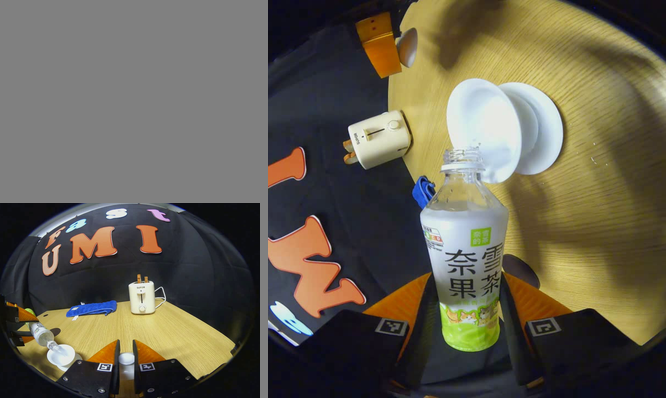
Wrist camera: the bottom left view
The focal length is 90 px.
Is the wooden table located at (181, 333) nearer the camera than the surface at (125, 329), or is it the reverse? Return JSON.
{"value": "wooden table located at (181, 333)"}
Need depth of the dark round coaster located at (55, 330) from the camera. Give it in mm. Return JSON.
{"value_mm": 296}
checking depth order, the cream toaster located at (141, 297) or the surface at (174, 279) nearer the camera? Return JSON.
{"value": "cream toaster located at (141, 297)"}
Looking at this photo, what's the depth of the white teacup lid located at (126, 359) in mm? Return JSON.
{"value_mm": 91}
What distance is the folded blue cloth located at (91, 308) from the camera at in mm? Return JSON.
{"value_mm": 537}
